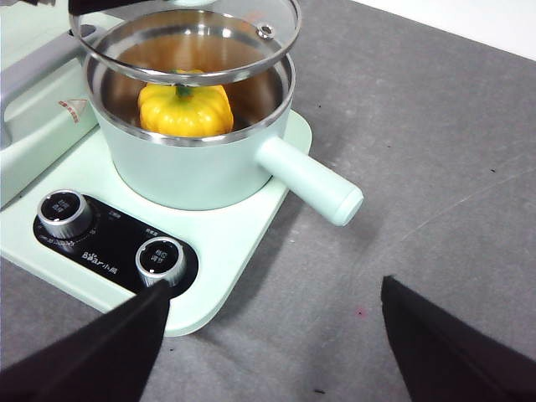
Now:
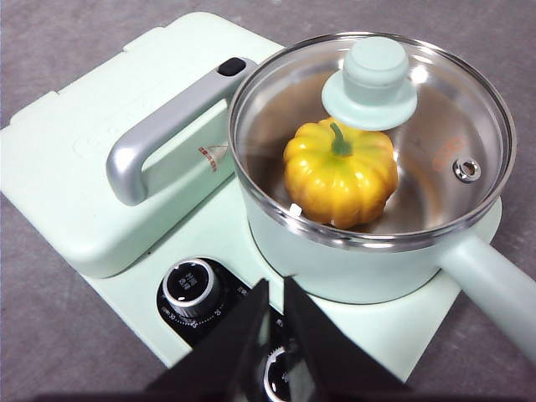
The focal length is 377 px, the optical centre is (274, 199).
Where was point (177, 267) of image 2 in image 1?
[49, 197]
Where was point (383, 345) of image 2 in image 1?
[231, 232]
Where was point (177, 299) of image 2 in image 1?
[52, 220]
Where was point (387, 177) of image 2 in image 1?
[222, 112]
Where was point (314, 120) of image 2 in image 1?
hidden
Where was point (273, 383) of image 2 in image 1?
[144, 263]
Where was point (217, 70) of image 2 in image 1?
[69, 33]
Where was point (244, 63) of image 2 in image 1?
[94, 28]
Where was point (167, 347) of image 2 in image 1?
[48, 263]
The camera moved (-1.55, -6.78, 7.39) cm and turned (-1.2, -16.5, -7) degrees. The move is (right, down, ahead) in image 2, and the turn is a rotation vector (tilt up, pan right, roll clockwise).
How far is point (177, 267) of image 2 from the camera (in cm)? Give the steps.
Match in image 1: (49, 197)
Lens distortion: small
Corrected for the turn = (49, 197) rotated by (1.2, 16.5, 7) degrees = (179, 172)
Parallax in y = 172 - 267 = -95 px
Pixels from centre = 172 - 199 = -27 px
Depth = (focal length × move down - pixels from centre × move ahead) / parallax = (377 × (-6.78) - (-27) × 7.39) / (-95) = (-2556.06 - (-199.53)) / (-95) = -2356.53 / (-95) = 24.8 cm
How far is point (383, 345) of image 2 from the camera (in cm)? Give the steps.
Match in image 1: (231, 232)
Lens distortion: small
Corrected for the turn = (231, 232) rotated by (1.2, 16.5, 7) degrees = (337, 225)
Parallax in y = 225 - 345 = -120 px
Pixels from centre = 225 - 199 = 26 px
Depth = (focal length × move down - pixels from centre × move ahead) / parallax = (377 × (-6.78) - 26 × 7.39) / (-120) = (-2556.06 - 192.14) / (-120) = -2748.2 / (-120) = 22.9 cm
